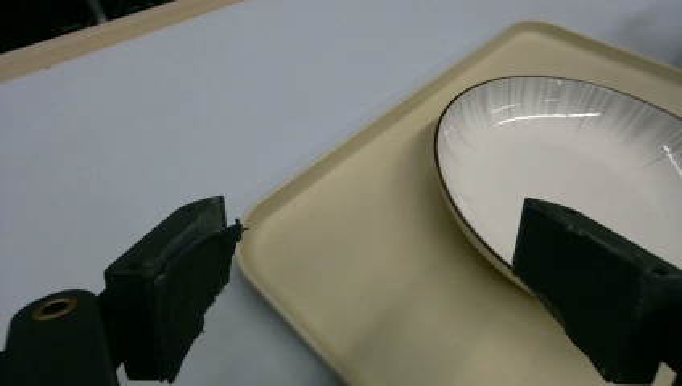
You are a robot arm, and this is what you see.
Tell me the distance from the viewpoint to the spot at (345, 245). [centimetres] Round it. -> 20 centimetres
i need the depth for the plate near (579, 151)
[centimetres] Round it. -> 25 centimetres
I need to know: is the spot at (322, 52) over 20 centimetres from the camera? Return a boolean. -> true
